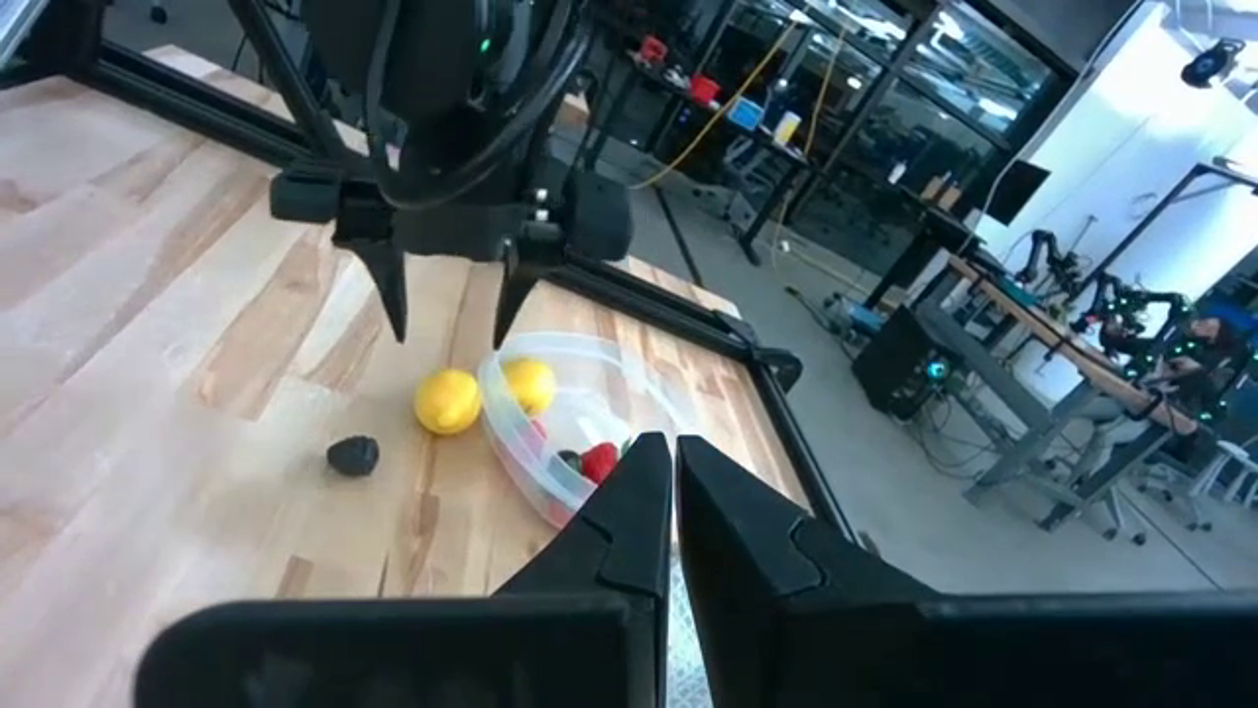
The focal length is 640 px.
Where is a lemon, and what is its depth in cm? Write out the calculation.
Position in the image: (447, 394)
Edges: (415, 401), (480, 401)
Size in pixels = 480 - 415 = 65 px
True size ~ 4.0 cm
Depth = focal length * true size / size in pixels = 640 * 4.0 / 65 = 39.4 cm
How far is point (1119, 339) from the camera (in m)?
3.112
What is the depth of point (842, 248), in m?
4.980
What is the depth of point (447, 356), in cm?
49.4
